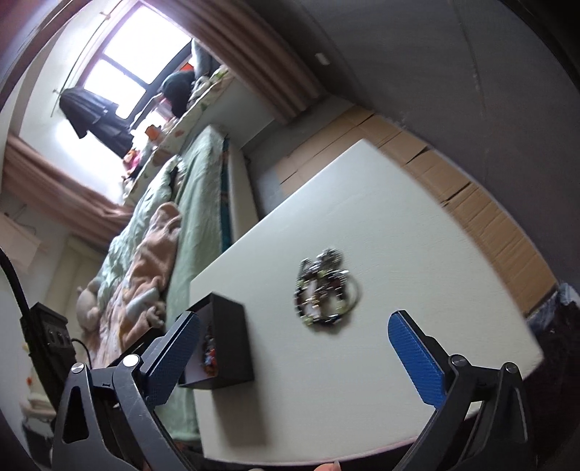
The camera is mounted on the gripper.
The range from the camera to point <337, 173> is 0.309 m.
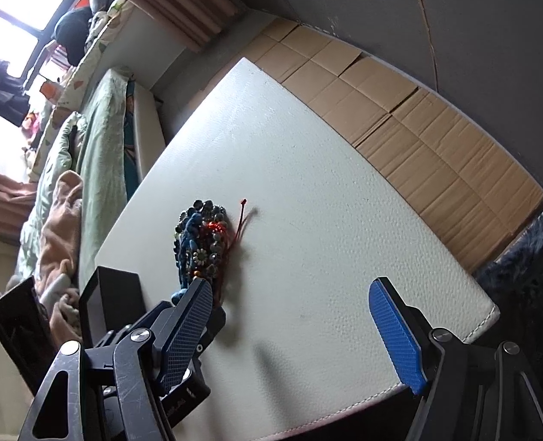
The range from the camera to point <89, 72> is 1.179 m.
